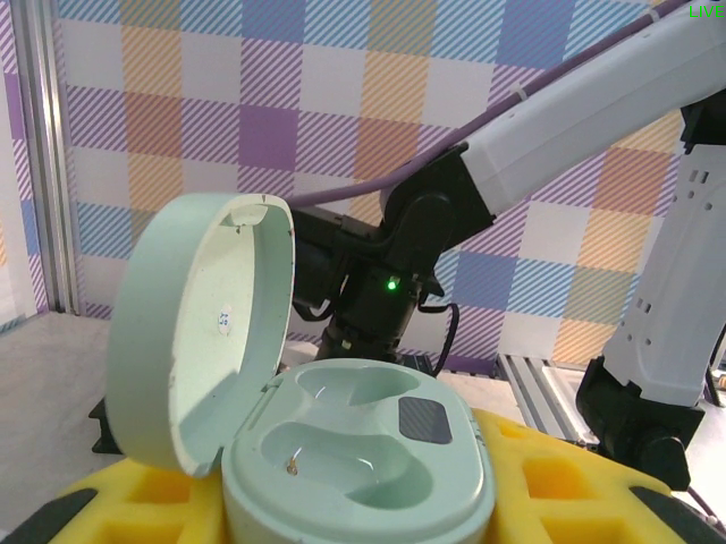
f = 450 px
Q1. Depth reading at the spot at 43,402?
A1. Roughly 48.7 cm

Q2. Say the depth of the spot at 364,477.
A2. Roughly 6.6 cm

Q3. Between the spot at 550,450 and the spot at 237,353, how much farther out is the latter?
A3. Roughly 2.4 cm

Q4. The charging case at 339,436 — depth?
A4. Roughly 7.0 cm

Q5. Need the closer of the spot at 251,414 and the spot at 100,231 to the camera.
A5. The spot at 251,414

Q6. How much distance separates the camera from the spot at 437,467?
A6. Roughly 6.2 cm

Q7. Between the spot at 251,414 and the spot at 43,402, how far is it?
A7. Roughly 53.9 cm

